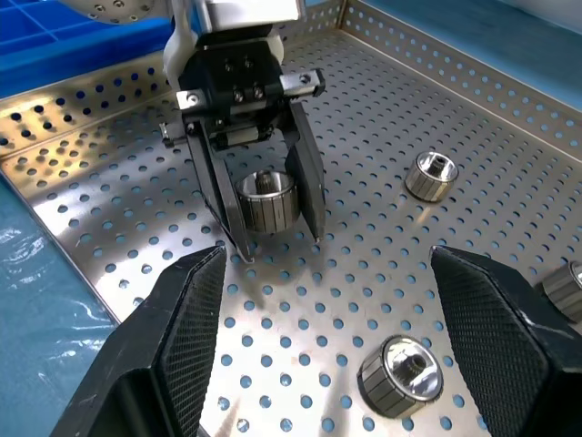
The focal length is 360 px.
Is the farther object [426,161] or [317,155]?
[426,161]

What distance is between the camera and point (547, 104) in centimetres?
33.6

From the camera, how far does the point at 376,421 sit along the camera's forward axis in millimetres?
179

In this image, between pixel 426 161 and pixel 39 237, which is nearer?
pixel 39 237

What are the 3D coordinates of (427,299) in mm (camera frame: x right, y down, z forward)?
(90, 50, 225)

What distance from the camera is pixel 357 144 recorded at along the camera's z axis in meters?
0.309

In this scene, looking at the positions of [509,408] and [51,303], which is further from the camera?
[51,303]

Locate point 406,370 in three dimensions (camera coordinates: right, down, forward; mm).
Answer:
(58, 73, 173)

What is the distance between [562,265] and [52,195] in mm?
360

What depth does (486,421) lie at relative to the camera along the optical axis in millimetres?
73

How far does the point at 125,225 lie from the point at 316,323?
0.443 ft

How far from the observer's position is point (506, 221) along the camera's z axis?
0.274m

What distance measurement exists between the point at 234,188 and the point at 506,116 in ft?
1.031

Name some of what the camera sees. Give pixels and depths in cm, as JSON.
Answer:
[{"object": "roller", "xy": [267, 201], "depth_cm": 20.1}]

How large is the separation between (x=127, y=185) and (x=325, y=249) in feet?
0.472

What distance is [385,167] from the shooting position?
296mm

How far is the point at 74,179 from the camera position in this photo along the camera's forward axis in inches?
9.68

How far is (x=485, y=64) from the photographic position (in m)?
0.359
